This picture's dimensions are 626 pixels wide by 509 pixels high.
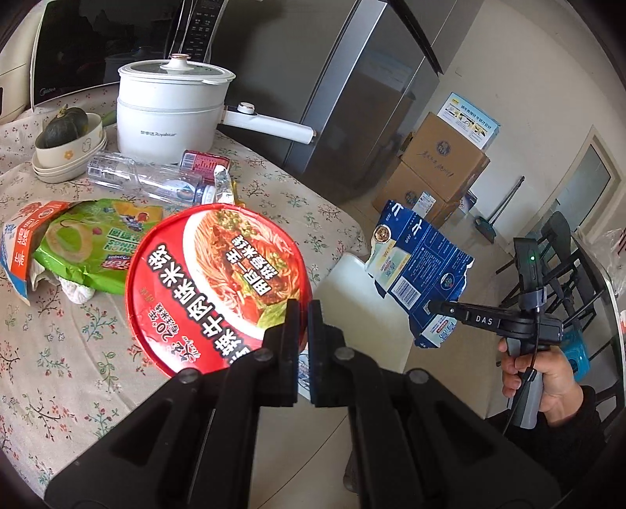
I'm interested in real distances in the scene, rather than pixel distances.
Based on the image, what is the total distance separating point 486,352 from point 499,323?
109.6 centimetres

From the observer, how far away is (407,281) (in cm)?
32.6

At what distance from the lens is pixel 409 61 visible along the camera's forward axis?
540 mm

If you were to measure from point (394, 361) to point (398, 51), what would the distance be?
0.756 metres

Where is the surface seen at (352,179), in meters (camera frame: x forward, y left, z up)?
(0.955, -0.206, 0.275)

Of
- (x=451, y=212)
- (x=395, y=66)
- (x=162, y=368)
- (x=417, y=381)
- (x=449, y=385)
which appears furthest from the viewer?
(x=451, y=212)

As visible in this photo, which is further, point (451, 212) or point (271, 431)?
point (451, 212)

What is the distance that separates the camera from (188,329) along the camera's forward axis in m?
0.128

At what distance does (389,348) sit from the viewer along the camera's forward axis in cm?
44.3

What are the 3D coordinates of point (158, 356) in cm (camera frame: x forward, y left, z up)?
(12.3, 9.3, -7.1)

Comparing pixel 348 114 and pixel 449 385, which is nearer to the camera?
pixel 348 114

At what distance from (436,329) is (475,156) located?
2.954 ft

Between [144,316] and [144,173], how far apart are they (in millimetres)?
243

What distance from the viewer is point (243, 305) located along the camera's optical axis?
133 mm

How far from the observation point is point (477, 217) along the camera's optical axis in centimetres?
208.4

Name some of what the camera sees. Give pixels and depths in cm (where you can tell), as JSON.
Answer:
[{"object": "red noodle-bowl lid", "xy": [219, 286], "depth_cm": 13.8}, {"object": "tabletop", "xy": [71, 352]}]

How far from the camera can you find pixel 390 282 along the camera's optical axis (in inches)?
13.74

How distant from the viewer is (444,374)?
68.3cm
